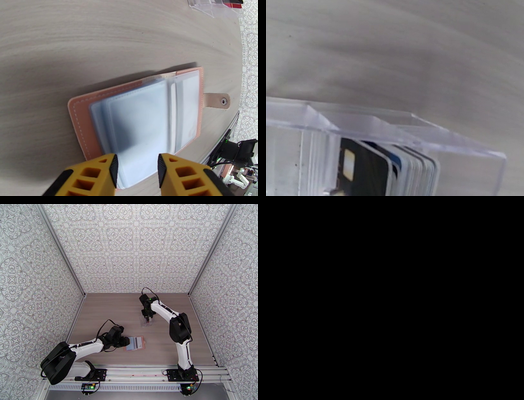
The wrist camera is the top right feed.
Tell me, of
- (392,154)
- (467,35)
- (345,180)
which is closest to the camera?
(392,154)

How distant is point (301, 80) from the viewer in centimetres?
13.7

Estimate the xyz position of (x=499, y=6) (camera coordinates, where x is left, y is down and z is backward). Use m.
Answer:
(-0.068, -0.061, -0.155)

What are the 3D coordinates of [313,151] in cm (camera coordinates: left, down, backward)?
(4.4, 2.9, -13.9)

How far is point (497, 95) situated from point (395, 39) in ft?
0.239

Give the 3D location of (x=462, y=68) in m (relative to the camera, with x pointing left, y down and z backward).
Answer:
(-0.040, -0.018, -0.154)

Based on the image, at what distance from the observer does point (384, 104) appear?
14.8 cm

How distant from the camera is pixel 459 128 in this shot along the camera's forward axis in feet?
0.519

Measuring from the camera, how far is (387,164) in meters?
0.084

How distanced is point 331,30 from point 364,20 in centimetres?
1.8

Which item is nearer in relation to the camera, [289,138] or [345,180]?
[345,180]

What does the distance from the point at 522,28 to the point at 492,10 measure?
2.6 cm

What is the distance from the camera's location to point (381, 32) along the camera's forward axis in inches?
5.63

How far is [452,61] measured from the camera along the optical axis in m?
0.153

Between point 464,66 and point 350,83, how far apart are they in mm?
67

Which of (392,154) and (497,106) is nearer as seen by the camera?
(392,154)

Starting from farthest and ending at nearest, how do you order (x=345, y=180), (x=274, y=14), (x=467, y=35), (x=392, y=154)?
(x=467, y=35) > (x=274, y=14) > (x=345, y=180) > (x=392, y=154)

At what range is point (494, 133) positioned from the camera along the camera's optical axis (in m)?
0.164

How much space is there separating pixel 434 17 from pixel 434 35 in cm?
1.0

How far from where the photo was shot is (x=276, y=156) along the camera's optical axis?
0.137 meters

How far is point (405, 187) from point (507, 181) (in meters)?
0.120

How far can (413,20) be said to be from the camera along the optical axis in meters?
0.146

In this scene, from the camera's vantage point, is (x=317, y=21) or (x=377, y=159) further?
(x=317, y=21)
